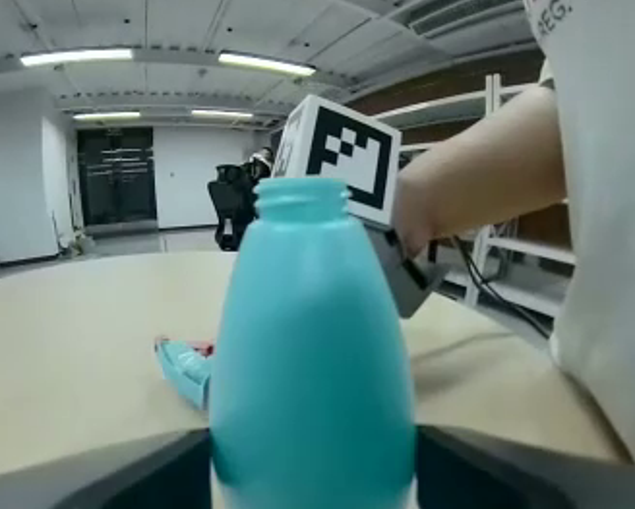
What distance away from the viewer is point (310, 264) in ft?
0.221

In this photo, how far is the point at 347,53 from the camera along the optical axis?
3.749 meters

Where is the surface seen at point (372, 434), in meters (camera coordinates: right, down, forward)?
(0.014, 0.046, 0.065)

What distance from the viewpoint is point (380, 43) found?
339.6 cm

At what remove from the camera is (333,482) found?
6.2 cm

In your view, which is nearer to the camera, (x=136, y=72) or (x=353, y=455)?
(x=353, y=455)

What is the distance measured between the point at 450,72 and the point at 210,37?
9.735 feet

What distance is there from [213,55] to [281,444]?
465.3 centimetres

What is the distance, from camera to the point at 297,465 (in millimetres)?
62

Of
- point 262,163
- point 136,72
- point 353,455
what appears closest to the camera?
point 353,455

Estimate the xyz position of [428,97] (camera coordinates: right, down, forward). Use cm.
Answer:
(144.3, -206.5, 350.8)

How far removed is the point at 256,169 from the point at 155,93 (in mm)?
4495

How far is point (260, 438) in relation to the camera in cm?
6.4

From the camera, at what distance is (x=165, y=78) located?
420.9 centimetres

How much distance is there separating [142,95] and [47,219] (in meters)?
2.821

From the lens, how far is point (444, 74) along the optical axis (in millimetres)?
3238

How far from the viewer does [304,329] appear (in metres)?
0.065

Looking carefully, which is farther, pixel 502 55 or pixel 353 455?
pixel 502 55

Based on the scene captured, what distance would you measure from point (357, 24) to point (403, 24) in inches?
25.14

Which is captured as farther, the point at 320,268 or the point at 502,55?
the point at 502,55

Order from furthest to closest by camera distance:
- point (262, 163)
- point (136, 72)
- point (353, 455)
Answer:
point (136, 72) → point (262, 163) → point (353, 455)

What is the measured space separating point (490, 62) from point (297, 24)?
2207mm

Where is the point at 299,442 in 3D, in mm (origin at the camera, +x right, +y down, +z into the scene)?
(-4, 46, 62)
